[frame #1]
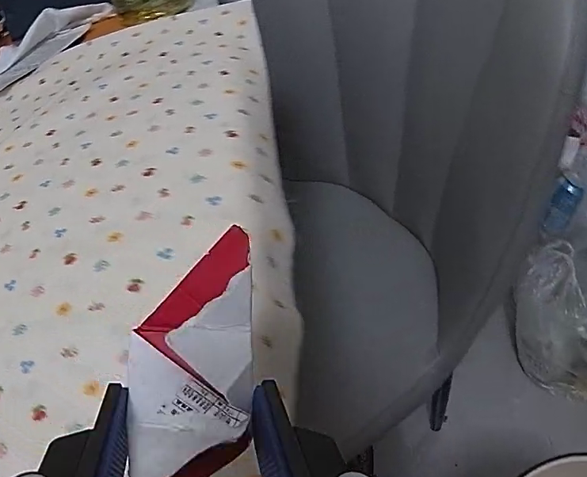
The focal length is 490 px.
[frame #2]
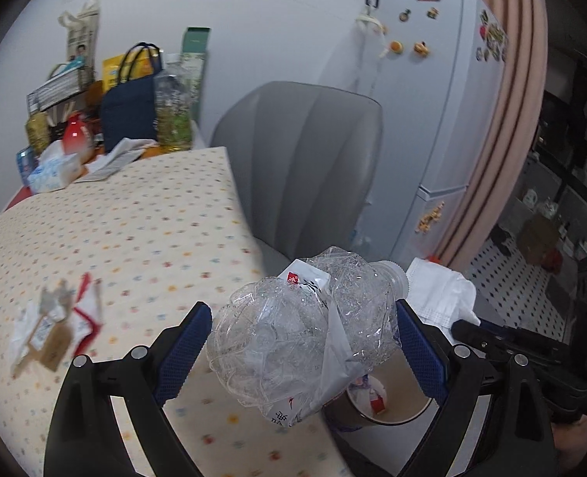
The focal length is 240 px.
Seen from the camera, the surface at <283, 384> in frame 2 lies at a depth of 9.0 cm.
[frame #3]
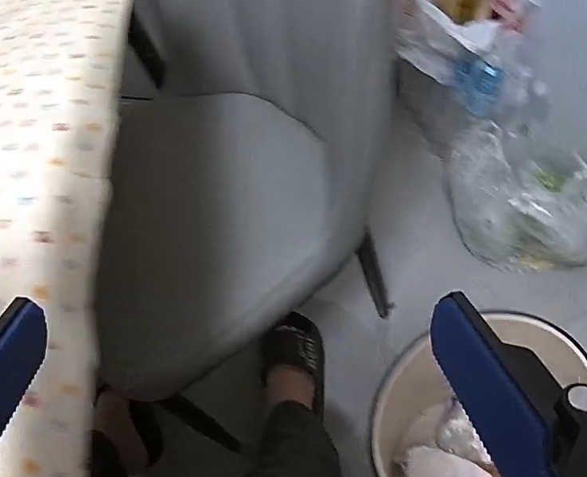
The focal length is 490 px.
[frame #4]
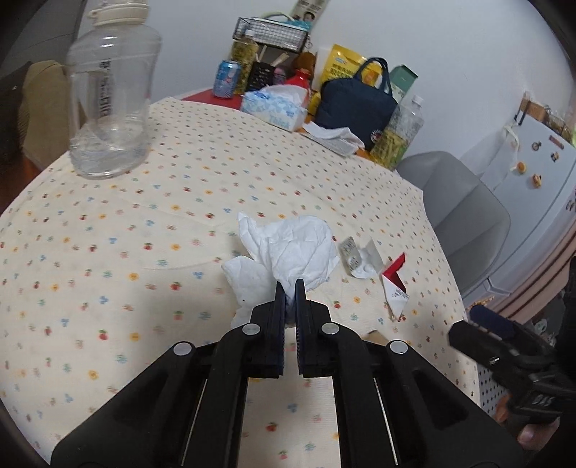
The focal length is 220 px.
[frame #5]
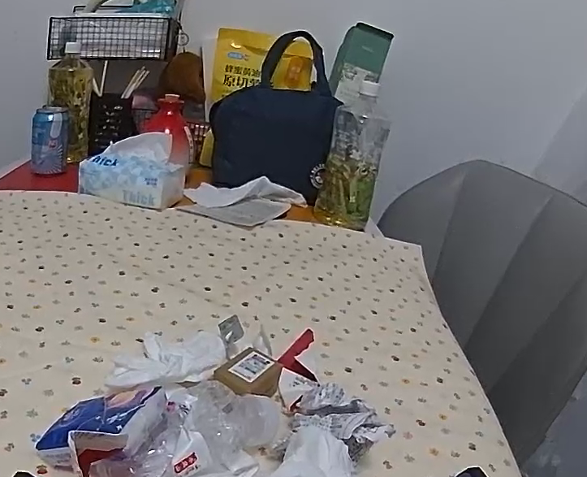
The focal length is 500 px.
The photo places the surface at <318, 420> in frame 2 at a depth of 13.7 cm.
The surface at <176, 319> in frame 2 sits 18.4 cm from the camera.
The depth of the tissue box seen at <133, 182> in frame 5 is 66.6 cm.
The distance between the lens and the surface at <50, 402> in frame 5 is 30.0 cm.
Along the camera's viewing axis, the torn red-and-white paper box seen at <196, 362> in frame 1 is 12.1 cm out.
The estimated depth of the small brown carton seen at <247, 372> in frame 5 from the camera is 33.7 cm.
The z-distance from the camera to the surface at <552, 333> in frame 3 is 45.5 cm.
